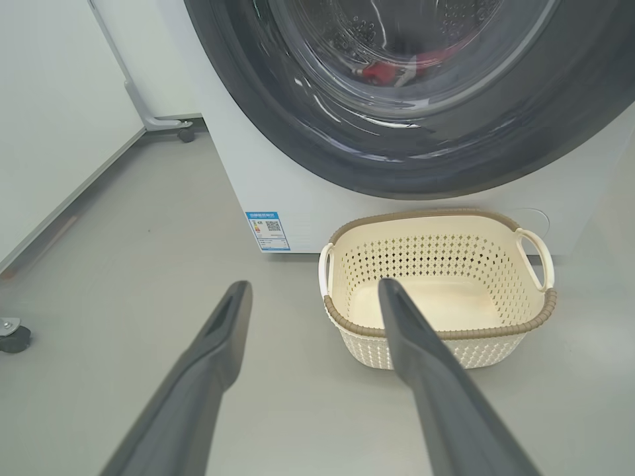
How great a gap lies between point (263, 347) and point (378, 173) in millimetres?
344

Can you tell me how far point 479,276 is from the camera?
0.557 m

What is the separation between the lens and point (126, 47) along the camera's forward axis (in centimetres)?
105.5

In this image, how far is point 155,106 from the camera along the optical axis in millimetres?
1199

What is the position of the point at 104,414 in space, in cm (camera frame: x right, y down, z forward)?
(-34.7, 28.9, 49.3)

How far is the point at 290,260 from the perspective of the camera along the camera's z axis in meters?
0.693

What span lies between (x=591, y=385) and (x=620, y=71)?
0.392 meters

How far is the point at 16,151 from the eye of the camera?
0.773m

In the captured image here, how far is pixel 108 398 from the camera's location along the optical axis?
51.3 cm

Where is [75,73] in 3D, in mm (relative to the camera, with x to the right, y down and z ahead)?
(-713, -486, 927)

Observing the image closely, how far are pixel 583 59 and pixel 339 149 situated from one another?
274 mm

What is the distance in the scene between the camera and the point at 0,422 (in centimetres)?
50.3

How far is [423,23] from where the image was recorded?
41.8 cm

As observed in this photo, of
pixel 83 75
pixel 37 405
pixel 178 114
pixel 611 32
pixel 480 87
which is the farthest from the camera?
pixel 178 114

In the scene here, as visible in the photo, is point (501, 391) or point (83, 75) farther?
point (83, 75)

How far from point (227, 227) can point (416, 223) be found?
47.9 centimetres

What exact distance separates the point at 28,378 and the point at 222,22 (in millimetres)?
702

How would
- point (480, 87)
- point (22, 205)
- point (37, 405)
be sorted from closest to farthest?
point (480, 87), point (37, 405), point (22, 205)

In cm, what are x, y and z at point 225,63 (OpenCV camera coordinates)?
(-11.5, -21.7, 40.5)

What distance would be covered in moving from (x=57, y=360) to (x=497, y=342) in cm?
75.4

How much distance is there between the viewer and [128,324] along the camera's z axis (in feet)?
2.053

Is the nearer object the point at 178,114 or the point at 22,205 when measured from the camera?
the point at 22,205
